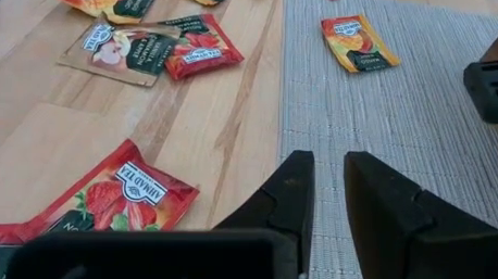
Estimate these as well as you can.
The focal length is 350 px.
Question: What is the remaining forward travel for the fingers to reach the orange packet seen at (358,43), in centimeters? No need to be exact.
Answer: 26

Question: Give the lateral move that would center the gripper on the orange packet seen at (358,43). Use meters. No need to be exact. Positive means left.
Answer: -0.05

